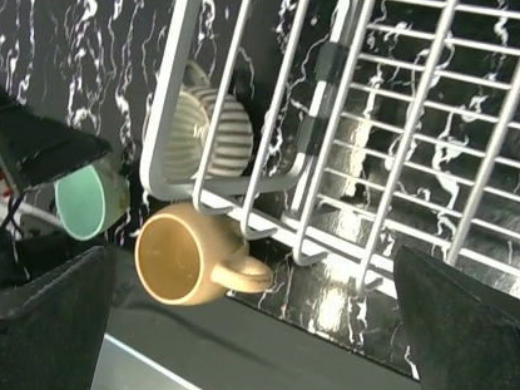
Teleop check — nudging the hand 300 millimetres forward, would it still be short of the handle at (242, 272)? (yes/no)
no
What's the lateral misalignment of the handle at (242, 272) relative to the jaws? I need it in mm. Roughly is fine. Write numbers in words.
thirteen millimetres left
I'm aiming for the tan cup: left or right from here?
left
